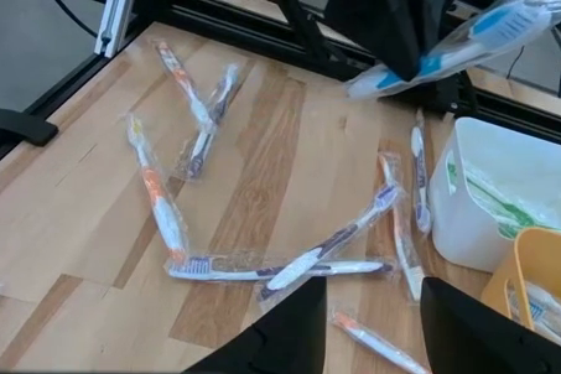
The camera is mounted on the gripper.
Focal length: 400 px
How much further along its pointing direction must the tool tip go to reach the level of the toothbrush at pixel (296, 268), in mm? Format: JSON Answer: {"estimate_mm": 195}
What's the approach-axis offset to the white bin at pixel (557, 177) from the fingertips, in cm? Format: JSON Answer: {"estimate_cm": 35.3}
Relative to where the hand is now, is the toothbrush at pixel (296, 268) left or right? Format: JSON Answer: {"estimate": "left"}
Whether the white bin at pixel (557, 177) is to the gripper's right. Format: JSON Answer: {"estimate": true}
